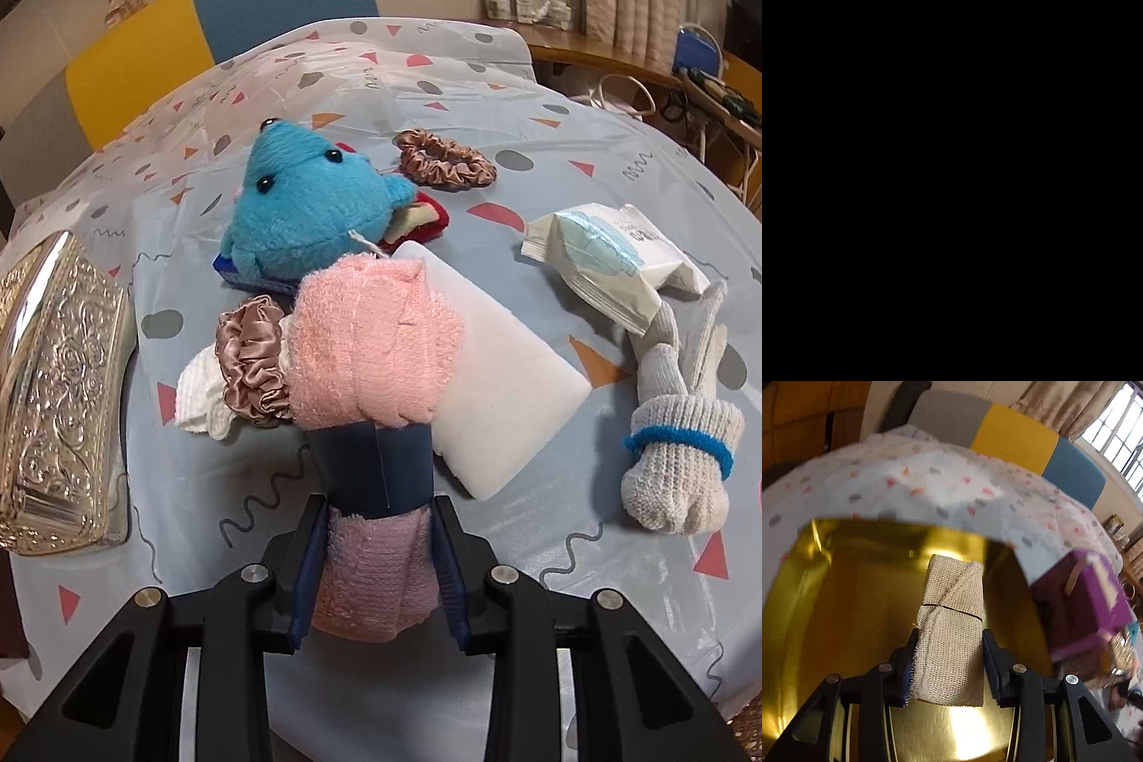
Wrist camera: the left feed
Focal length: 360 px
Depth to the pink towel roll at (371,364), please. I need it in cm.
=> 10.1 cm.
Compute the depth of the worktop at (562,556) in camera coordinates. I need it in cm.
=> 11.9 cm.
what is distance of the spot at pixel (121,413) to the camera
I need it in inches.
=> 7.0 in.
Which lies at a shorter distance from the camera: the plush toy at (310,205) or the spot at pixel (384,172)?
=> The plush toy at (310,205).
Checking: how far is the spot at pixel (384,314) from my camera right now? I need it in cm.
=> 10.5 cm.
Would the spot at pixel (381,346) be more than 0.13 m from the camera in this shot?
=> Nope.
